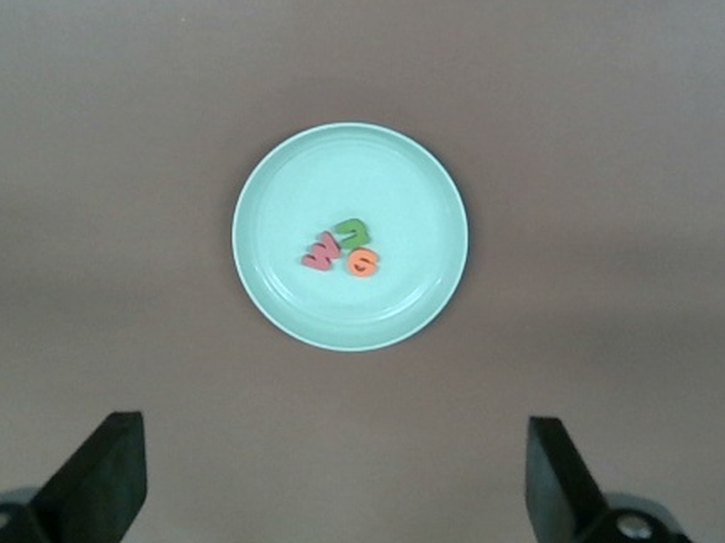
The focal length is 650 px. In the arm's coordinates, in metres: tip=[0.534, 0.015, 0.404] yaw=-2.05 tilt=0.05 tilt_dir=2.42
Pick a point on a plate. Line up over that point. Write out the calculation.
Plate: pixel (330, 175)
Where the gripper would land: (372, 189)
Gap right in the image ≈ -0.036 m
Gap up in the image ≈ 0.012 m
Image right, in the arm's axes = (cos(yaw), sin(yaw)) = (cos(-2.05), sin(-2.05)) = (-0.461, -0.887)
Image up, in the arm's axes = (-sin(yaw), cos(yaw)) = (0.887, -0.461)
Move = gap right * image right + gap up * image up = -0.036 * (-0.461, -0.887) + 0.012 * (0.887, -0.461) = (0.027, 0.026) m
Target = tip + move = (0.534, 0.015) + (0.027, 0.026) = (0.561, 0.041) m
Distance to move = sqrt(0.027^2 + 0.026^2) = 0.037 m
Lined up before moving (within 0.02 m)? 0.037 >= 0.02, so no
